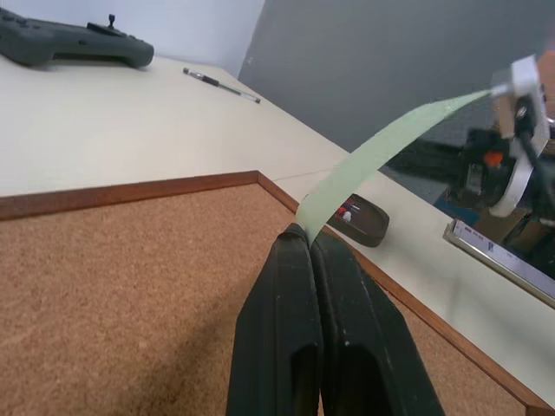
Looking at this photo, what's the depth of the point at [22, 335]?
about 12.8 centimeters
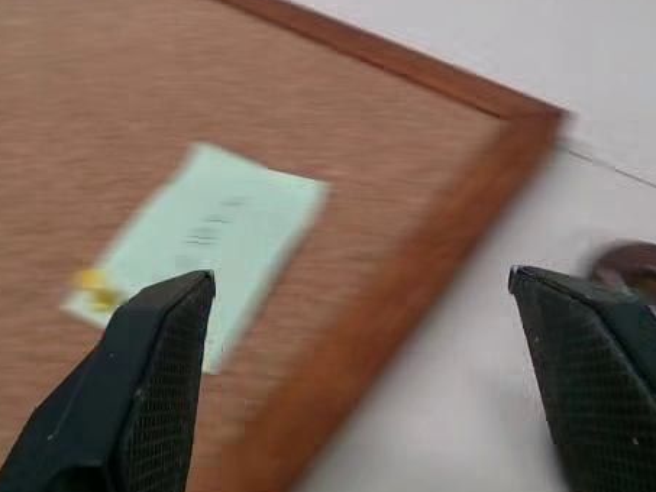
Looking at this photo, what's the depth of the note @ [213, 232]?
about 18.4 centimeters
